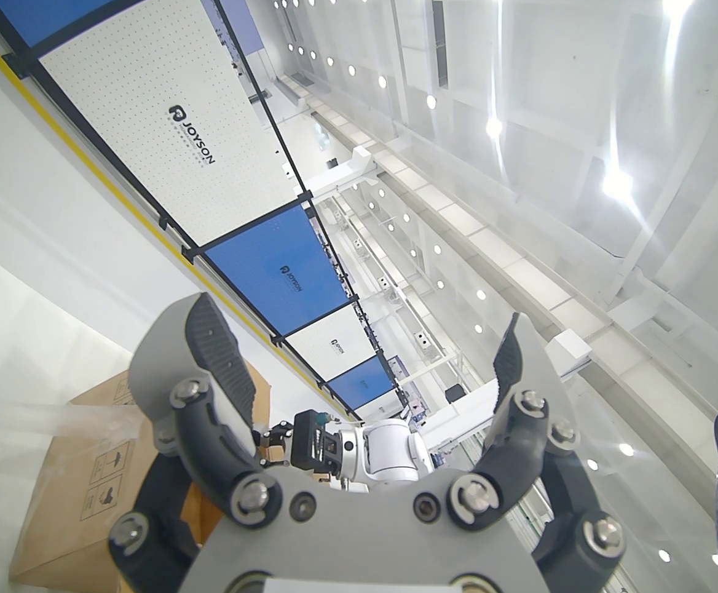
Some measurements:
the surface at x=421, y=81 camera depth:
542.4 cm
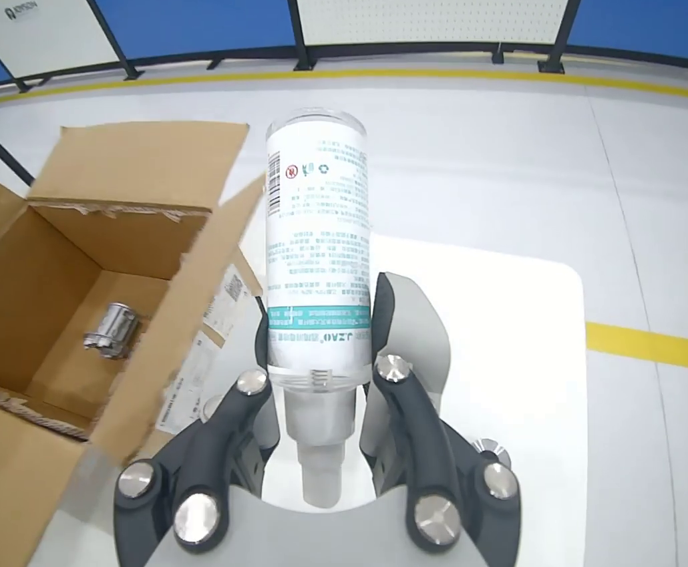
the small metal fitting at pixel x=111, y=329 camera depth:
40.2 cm
